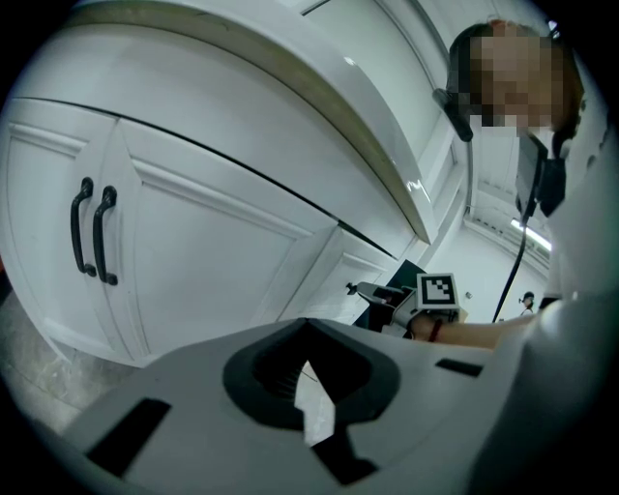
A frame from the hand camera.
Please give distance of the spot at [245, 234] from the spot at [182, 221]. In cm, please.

Approximately 7.0 cm.

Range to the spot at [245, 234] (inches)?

Approximately 6.4 in.

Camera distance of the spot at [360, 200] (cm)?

Approximately 21.4 cm.

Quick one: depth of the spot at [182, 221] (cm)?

Approximately 12.1 cm.

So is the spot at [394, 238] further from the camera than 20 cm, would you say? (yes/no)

Yes.

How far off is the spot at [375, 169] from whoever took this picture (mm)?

Approximately 190 mm.

